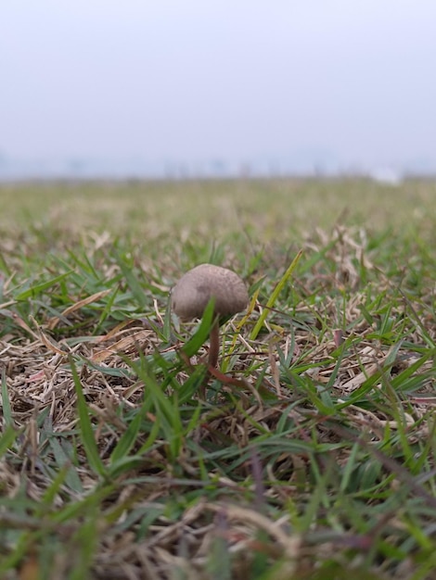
For this image, determine the depth of the mushroom stem at (214, 343). Measure in centimetres. 30.7
For this image, determine the depth of the green blade of grass at (86, 425). Measure in centimetres. 29.0
For this image, determine the depth of the mushroom at (206, 291). Measure in centimetres. 29.6
For this image, determine the depth of pixel (418, 424). Measure in centimetres. 30.3
For this image, determine the depth of pixel (209, 429). Measure in centimetres. 29.5
For this image, determine the depth of pixel (2, 455). Measure in centimetres. 29.0
How far away does pixel (430, 422) sit from the point where this was shot, in centimetres? 30.0
